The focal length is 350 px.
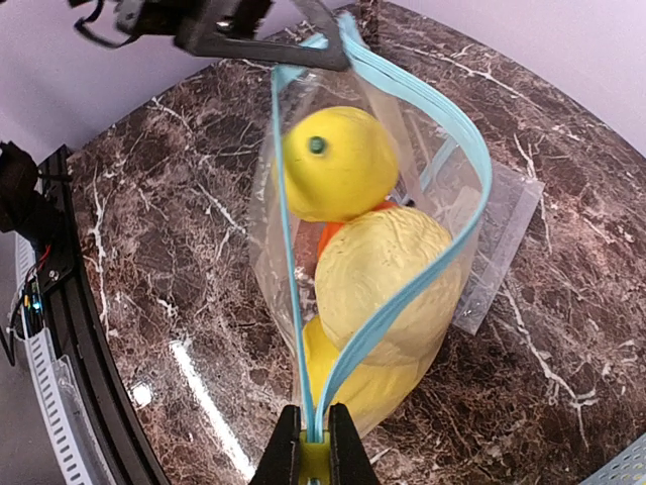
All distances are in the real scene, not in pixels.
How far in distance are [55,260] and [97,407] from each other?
20.9 cm

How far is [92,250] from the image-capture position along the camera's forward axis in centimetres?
37.9

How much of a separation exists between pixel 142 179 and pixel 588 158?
597 millimetres

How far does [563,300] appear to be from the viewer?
0.271 metres

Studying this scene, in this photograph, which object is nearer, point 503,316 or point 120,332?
point 503,316

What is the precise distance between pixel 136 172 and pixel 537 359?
522 mm

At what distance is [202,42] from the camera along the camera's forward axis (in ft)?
0.456

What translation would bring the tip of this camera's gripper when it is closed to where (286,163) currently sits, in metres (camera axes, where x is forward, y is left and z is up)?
(0.049, 0.012, 0.086)

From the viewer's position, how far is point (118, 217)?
0.397m

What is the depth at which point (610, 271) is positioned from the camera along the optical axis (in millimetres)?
274

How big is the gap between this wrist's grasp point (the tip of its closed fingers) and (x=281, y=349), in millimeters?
204

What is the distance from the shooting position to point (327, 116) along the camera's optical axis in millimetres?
140

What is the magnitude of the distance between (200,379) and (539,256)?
347 mm

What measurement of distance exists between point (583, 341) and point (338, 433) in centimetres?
30.8

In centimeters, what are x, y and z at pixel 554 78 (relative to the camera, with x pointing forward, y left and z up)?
(42.8, -39.6, 27.0)

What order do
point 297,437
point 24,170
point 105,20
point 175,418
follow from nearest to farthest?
point 297,437 < point 175,418 < point 24,170 < point 105,20

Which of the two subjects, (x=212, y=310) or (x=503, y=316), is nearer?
(x=503, y=316)

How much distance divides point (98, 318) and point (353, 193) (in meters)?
0.337

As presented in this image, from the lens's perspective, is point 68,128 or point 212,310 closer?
point 212,310

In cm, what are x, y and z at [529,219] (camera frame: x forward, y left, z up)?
(31.7, -22.8, 2.5)

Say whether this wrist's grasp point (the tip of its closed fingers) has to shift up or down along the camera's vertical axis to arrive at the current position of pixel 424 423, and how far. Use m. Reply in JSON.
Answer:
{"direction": "down", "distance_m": 0.094}

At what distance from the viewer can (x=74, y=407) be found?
27.7 centimetres

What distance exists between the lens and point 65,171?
18.68 inches

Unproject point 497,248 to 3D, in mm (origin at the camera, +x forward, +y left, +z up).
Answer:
(308, -180, -5)

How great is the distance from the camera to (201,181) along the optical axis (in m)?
0.403

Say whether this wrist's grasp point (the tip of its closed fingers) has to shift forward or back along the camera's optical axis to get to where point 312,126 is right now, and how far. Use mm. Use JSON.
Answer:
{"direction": "forward", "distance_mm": 45}

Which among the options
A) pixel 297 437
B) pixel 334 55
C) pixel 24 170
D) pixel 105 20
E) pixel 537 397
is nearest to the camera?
pixel 297 437
